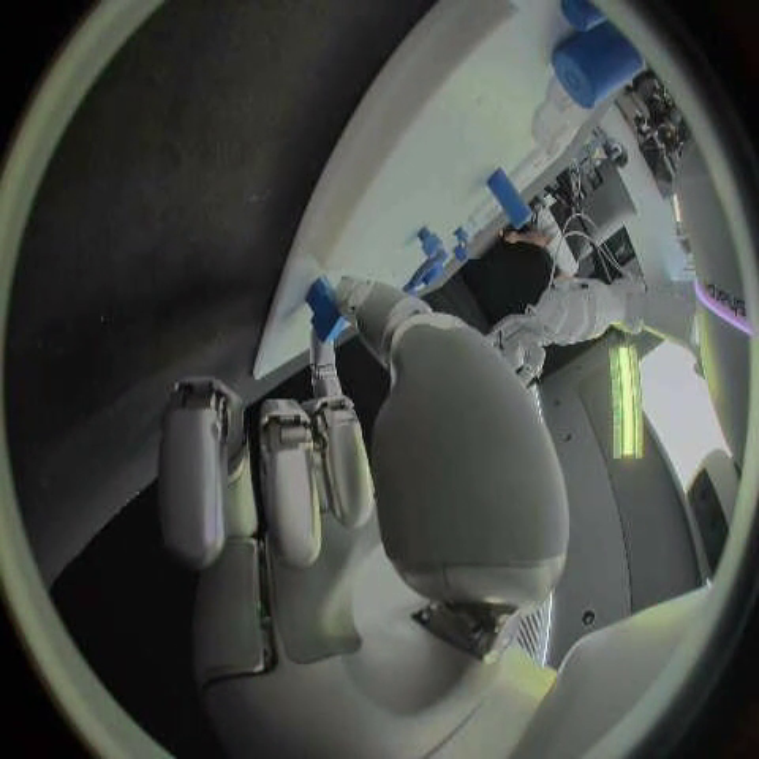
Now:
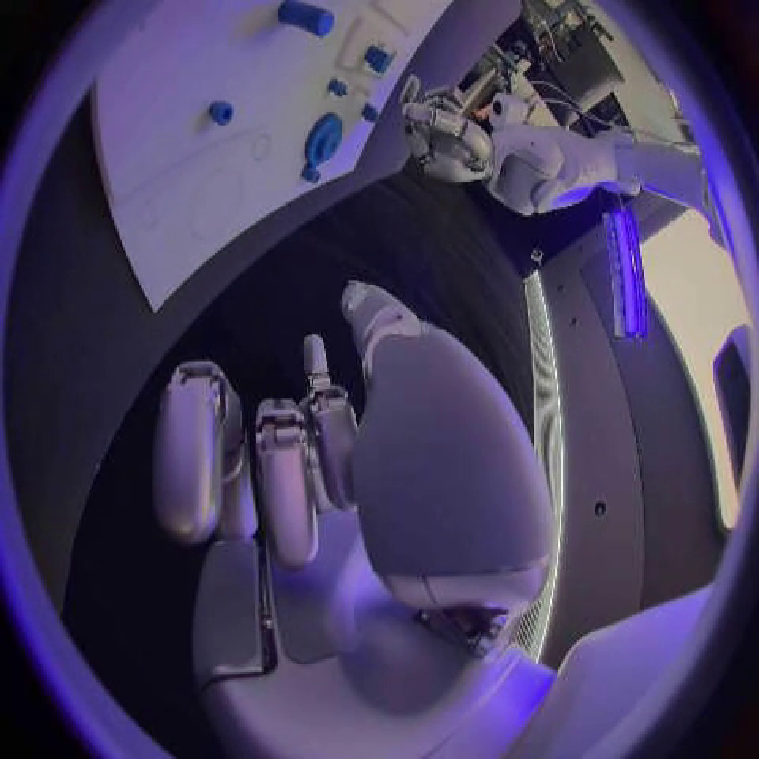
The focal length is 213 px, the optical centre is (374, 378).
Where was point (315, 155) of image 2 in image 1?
[420, 281]
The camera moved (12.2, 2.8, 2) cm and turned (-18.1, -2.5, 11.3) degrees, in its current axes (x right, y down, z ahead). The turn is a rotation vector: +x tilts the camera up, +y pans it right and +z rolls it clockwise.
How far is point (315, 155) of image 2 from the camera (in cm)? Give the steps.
Match in image 1: (420, 281)
Lens distortion: too large to triangulate
Depth by eye ≈ 21.3 cm
